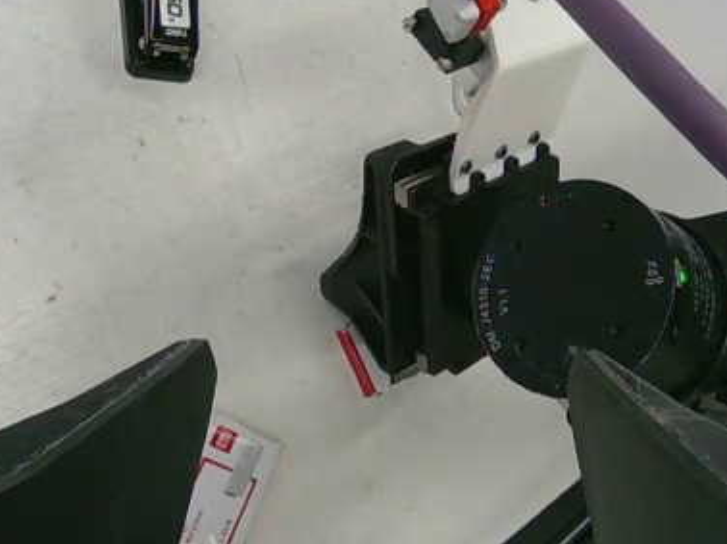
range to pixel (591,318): 18 cm
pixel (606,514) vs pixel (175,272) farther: pixel (175,272)
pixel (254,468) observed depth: 34 cm
